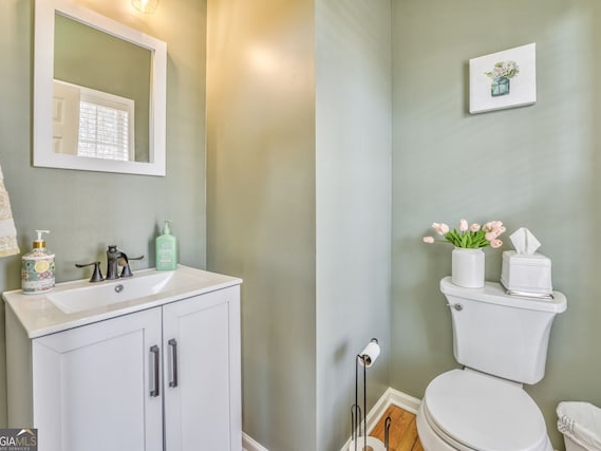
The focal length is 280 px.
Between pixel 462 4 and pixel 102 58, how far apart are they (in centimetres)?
179

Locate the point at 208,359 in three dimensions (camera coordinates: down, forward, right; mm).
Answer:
(506, 1057, -345)

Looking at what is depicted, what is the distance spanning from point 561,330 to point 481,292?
404 millimetres

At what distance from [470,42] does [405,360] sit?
182 cm

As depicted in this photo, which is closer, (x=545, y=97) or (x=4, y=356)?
(x=4, y=356)

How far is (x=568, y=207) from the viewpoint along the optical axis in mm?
1201

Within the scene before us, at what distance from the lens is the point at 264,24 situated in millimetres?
1298

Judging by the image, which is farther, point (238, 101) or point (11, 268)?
point (238, 101)

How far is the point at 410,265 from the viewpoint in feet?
5.36

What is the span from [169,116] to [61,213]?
67cm

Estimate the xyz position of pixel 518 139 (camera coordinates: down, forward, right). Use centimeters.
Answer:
(-41, 130, 105)

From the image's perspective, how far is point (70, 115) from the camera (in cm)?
117

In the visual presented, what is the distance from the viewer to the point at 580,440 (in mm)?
1041

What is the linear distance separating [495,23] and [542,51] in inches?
10.6

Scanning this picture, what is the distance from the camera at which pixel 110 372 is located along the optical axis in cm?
81

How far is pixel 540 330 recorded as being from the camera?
3.65 ft

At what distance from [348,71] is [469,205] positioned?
92 centimetres

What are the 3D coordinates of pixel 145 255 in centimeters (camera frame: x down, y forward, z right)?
(15, 138, -76)

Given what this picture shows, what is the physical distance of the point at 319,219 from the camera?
45.4 inches

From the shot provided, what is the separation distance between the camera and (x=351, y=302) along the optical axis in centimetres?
136
